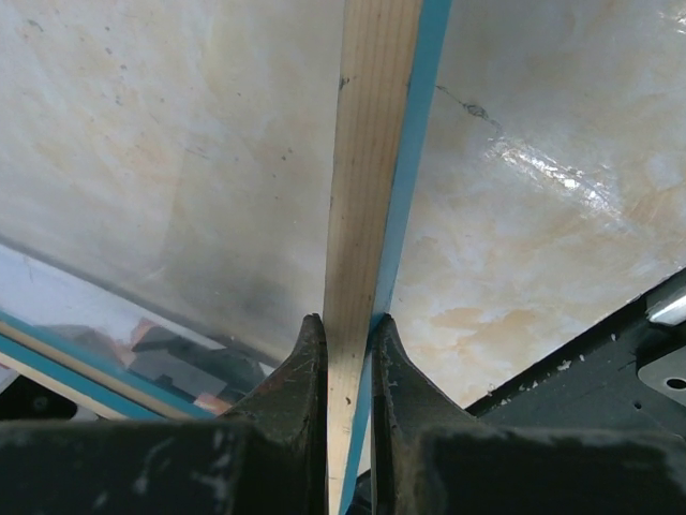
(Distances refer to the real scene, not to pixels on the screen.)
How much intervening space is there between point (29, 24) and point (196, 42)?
0.085 metres

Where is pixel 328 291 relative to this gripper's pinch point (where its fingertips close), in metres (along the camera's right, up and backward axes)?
(-0.008, 0.013, 0.027)

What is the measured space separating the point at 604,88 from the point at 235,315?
25.4 centimetres

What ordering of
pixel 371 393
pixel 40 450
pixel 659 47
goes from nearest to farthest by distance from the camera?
pixel 40 450 → pixel 371 393 → pixel 659 47

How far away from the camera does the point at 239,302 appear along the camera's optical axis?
0.297 metres

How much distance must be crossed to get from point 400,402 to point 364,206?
0.044 m

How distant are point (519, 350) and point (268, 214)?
0.436 feet

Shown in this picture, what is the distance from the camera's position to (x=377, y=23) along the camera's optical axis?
0.082 meters

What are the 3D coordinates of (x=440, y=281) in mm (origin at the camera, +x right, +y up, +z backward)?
(43, -11, -201)

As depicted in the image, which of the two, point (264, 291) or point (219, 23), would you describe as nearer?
point (219, 23)

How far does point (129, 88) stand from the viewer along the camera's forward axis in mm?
198

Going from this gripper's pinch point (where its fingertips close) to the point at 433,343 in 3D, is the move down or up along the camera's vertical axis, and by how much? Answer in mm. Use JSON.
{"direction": "down", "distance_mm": 23}

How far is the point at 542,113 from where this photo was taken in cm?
13.0

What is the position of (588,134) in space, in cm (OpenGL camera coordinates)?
(7.0, 3.5, -12.8)

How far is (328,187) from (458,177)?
0.181ft

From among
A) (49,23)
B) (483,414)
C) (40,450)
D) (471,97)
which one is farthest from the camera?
(483,414)

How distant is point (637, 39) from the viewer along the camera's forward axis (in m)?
0.107

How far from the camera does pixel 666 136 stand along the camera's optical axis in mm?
119

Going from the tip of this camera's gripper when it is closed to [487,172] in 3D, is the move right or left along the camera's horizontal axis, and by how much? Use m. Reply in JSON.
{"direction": "right", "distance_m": 0.044}

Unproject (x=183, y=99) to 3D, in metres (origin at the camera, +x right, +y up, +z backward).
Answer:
(-0.063, 0.063, -0.189)

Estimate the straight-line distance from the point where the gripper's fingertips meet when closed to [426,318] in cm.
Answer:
8.4

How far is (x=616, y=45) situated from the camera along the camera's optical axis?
4.32 inches

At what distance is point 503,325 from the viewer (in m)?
0.204

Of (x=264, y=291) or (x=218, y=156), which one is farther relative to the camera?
(x=264, y=291)

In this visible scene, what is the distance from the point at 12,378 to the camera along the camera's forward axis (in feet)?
0.945

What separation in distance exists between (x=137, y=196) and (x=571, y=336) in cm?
22.9

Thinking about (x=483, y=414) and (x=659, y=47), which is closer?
(x=659, y=47)
